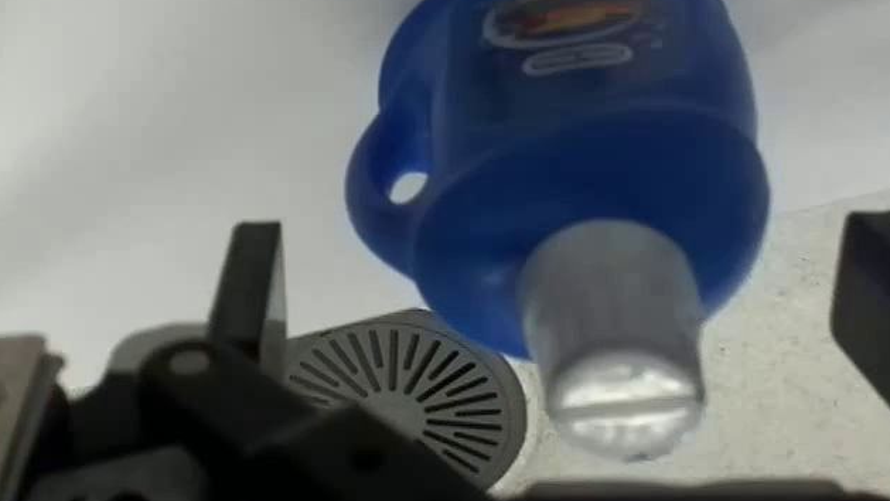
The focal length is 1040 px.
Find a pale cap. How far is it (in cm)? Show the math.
Location: (617, 340)
Opposite edges: (584, 222), (650, 459)
Size in the image = √((650 - 584)² + (459 - 222)²) = 246 px
True size ≈ 3.1 cm
Depth = focal length · true size / size in the image = 1040 · 3.1 / 246 = 13.1 cm
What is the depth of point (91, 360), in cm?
29.9
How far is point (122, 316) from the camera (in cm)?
29.0
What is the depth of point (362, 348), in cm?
81.8
